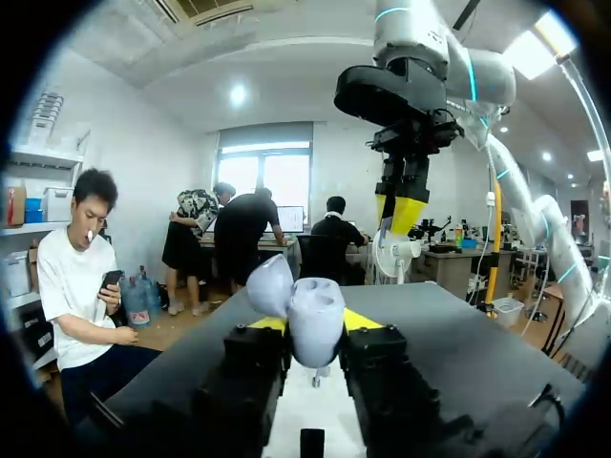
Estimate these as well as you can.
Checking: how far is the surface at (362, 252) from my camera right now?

230.3 cm.

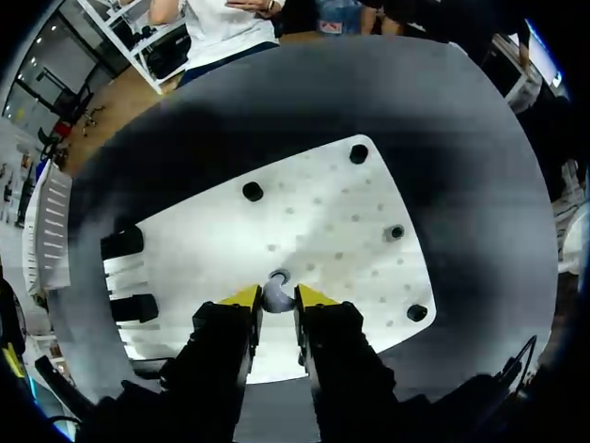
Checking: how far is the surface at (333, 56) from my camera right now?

17.4 cm.

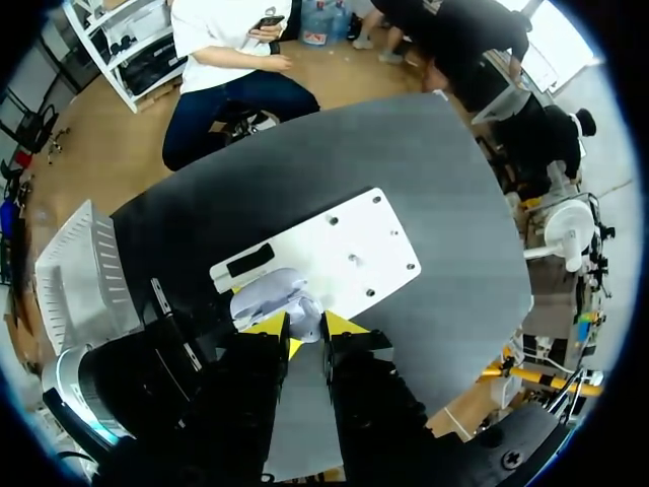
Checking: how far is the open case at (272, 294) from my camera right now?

11.3 cm.

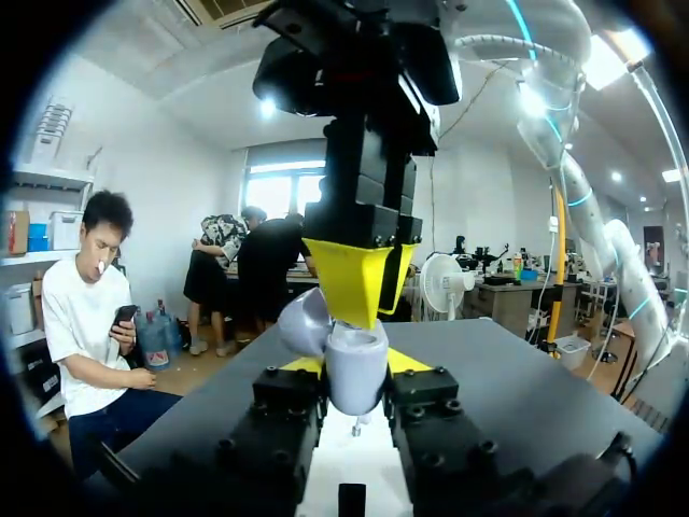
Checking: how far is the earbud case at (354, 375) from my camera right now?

8.3 cm.

